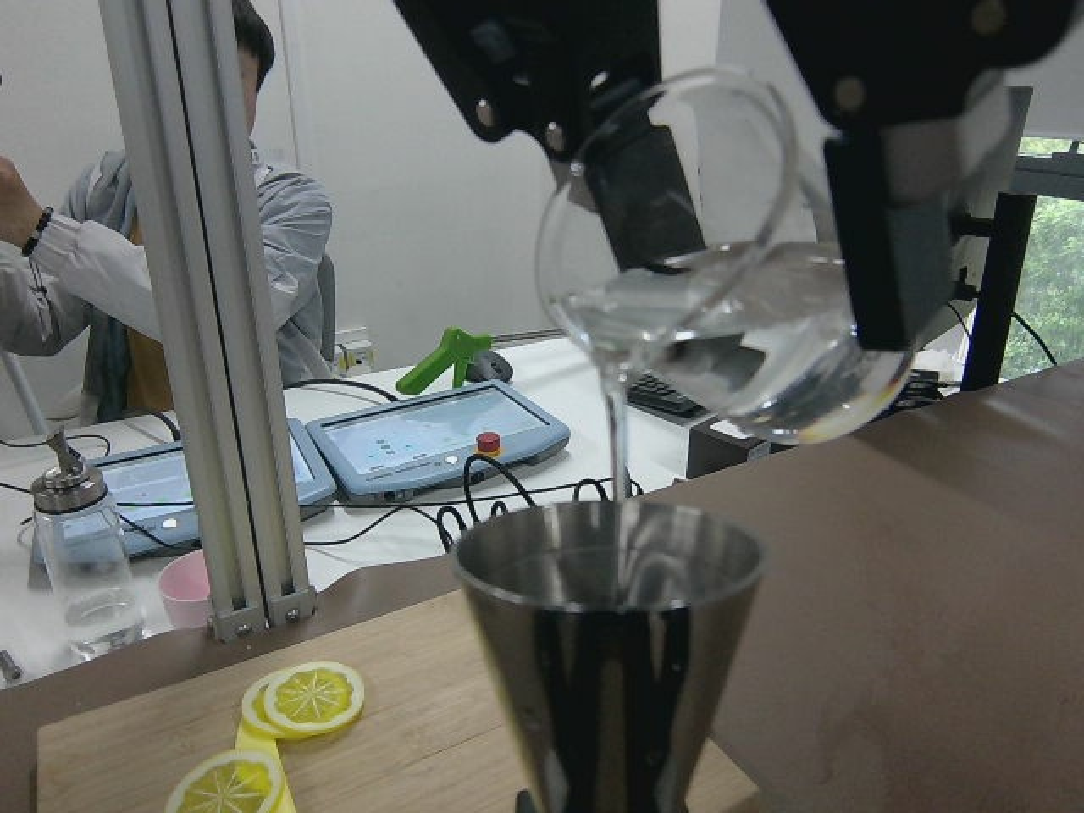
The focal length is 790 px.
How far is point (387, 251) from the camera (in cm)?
259.8
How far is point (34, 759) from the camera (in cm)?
44.8
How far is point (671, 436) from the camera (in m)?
1.09
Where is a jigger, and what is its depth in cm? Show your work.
Pixel: (649, 568)
Edges: (486, 657), (730, 657)
Span in pixels = 730 - 486 = 244 px
True span ≈ 4.5 cm
Depth = focal length * true span / span in pixels = 790 * 4.5 / 244 = 14.6 cm
